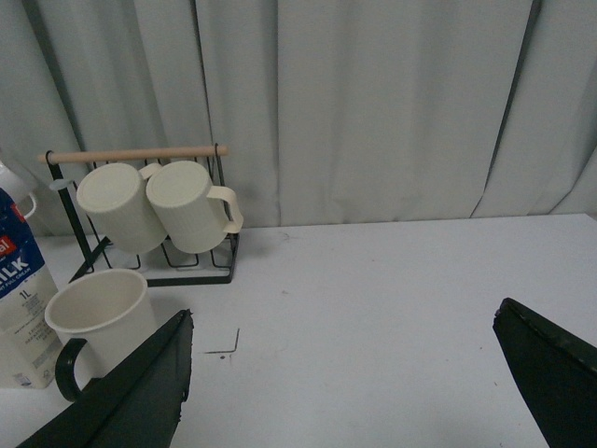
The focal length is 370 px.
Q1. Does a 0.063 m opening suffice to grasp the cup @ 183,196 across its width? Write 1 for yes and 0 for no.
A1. 0

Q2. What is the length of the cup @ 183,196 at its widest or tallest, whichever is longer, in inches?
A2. Estimated 4.6 in.

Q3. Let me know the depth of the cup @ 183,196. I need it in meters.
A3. About 0.428 m from the camera.

